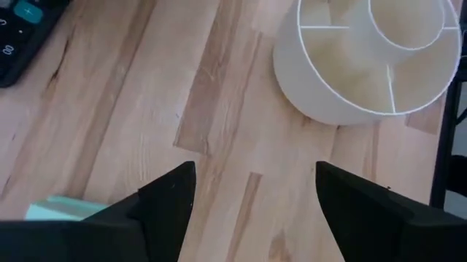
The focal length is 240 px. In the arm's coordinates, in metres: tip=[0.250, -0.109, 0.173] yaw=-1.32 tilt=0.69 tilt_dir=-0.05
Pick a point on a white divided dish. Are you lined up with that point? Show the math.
White divided dish: pixel (372, 59)
Going straight down, the gripper lands at: (210, 192)
Error right in the image ≈ 0.111 m
Error up in the image ≈ 0.098 m
Image right, in the arm's axes = (cos(yaw), sin(yaw)) = (cos(-1.32), sin(-1.32)) = (0.248, -0.969)
Image up, in the arm's axes = (-sin(yaw), cos(yaw)) = (0.969, 0.248)
Move = error right * image right + error up * image up = 0.111 * (0.248, -0.969) + 0.098 * (0.969, 0.248) = (0.122, -0.083) m
New position = tip + move = (0.250, -0.109) + (0.122, -0.083) = (0.372, -0.192) m
Distance to move = sqrt(0.122^2 + (-0.083)^2) = 0.148 m
Lined up (within 0.02 m)? 0.148 >= 0.02, so no
